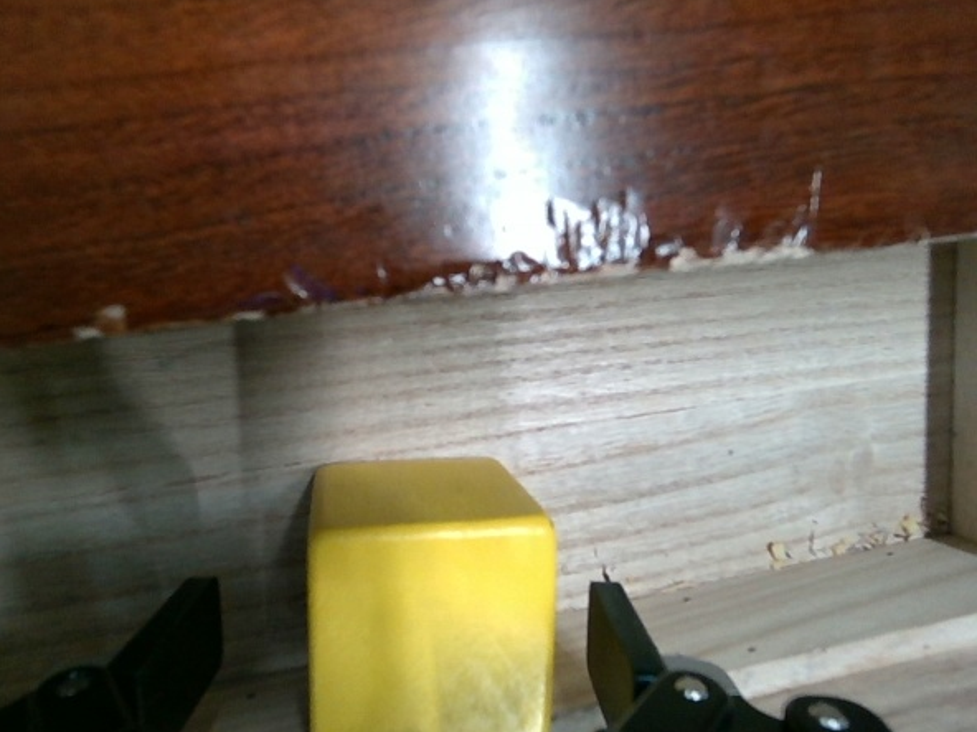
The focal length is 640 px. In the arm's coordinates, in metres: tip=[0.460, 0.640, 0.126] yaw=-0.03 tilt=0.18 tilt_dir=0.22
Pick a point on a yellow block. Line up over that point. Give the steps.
Yellow block: pixel (433, 553)
Where the gripper would land: (411, 599)
Gap right in the picture ≈ 0.000 m
Gap up in the picture ≈ 0.027 m
Picture right, in the arm's axes = (cos(yaw), sin(yaw)) = (cos(-0.03), sin(-0.03)) = (1.000, -0.030)
Picture up, in the arm's axes = (-sin(yaw), cos(yaw)) = (0.030, 1.000)
Move = gap right × picture right + gap up × picture up = 0.000 × (1.000, -0.030) + 0.027 × (0.030, 1.000) = (0.001, 0.027) m
Target = tip + move = (0.460, 0.640) + (0.001, 0.027) = (0.461, 0.667) m
Length of the move = √(0.001² + 0.027²) = 0.027 m
Lined up to begin with (within 0.02 m)? 0.027 ≥ 0.02, so no
